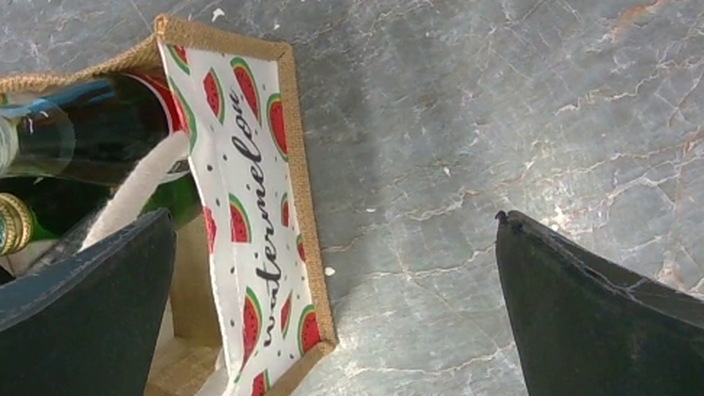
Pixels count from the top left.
Query: If you want to line up with the canvas bag at (248, 316), is it a left or a right move?
Result: left
Query: What forward distance along the gripper's pointing direction separates the fingertips from the canvas bag at (248, 316)?
Result: 0.042 meters
